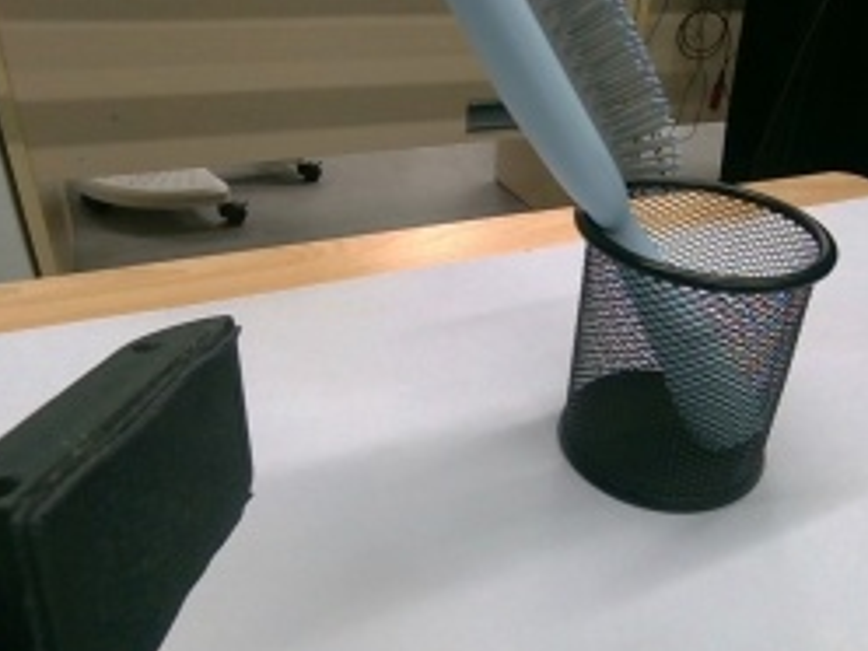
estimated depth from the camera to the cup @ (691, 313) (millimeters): 235
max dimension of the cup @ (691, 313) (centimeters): 12.3
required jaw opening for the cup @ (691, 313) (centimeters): 7.5
